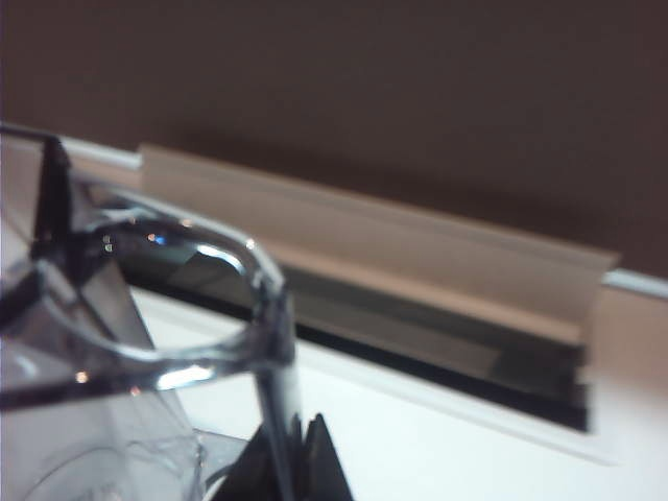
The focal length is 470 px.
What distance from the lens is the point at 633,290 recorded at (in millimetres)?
358

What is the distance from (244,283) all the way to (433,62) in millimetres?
200

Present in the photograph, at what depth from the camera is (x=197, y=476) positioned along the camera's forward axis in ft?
0.54

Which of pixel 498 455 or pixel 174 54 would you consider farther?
pixel 174 54

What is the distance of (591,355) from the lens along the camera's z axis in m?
0.31

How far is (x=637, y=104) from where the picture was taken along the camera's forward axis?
0.27 metres

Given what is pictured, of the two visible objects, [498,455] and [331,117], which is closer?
[498,455]

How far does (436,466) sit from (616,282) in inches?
8.50

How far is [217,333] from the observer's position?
31.0 cm

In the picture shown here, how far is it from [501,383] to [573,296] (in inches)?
3.52

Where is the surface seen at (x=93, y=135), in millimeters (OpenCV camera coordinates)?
(-234, -108, 454)

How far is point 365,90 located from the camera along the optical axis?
327 mm

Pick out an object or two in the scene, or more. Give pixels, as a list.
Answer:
- cup [95, 346]

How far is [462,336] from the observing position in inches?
12.43

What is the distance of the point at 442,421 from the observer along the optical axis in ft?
0.87

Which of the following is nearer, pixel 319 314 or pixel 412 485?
pixel 412 485

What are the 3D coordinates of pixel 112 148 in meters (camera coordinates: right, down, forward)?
(-0.218, -0.096, 0.456)

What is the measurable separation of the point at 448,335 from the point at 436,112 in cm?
15.0
